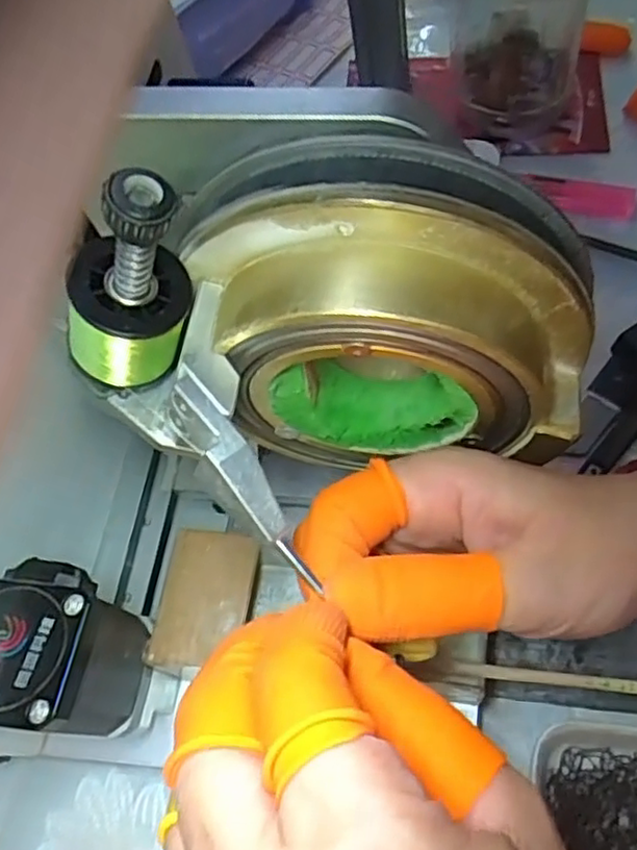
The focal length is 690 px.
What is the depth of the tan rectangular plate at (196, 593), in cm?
26.0
